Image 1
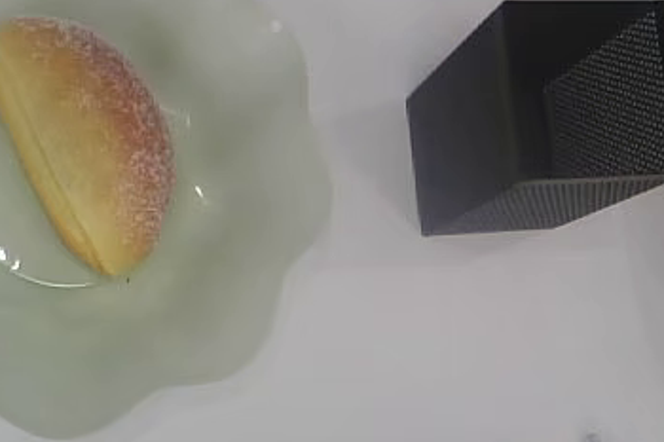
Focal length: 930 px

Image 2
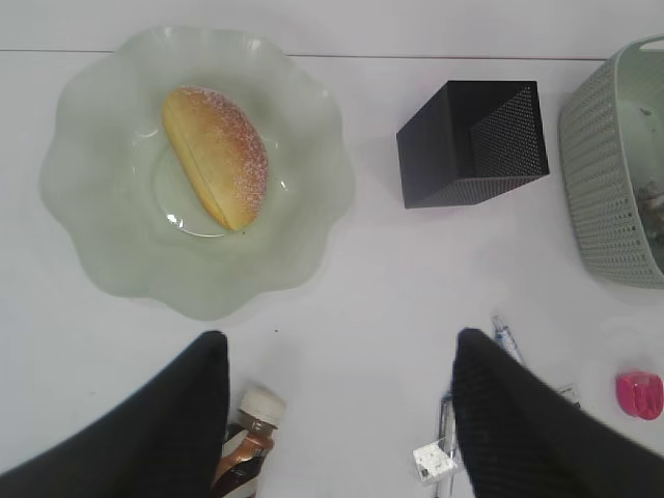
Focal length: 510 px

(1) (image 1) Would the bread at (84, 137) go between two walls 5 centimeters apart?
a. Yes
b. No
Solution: b
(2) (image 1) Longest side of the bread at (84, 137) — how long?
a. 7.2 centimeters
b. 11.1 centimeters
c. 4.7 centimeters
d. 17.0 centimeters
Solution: b
